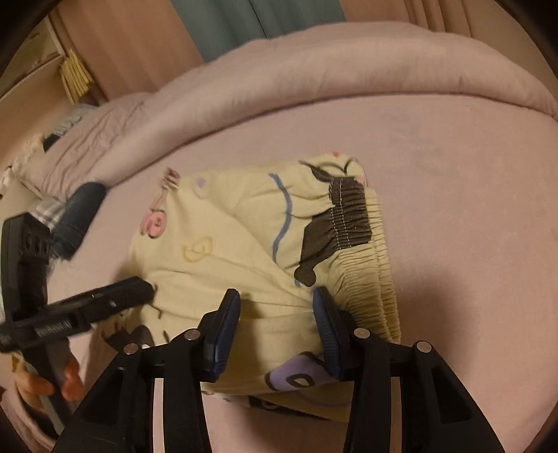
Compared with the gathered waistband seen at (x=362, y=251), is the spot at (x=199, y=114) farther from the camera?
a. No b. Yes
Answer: b
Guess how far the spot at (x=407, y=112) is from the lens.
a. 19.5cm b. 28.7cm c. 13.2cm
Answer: a
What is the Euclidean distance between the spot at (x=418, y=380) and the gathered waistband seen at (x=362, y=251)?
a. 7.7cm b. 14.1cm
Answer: a
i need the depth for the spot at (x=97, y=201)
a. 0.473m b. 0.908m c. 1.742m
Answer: a
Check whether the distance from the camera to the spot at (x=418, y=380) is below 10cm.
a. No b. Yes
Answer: b
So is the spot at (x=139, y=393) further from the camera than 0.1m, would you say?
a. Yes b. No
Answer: b
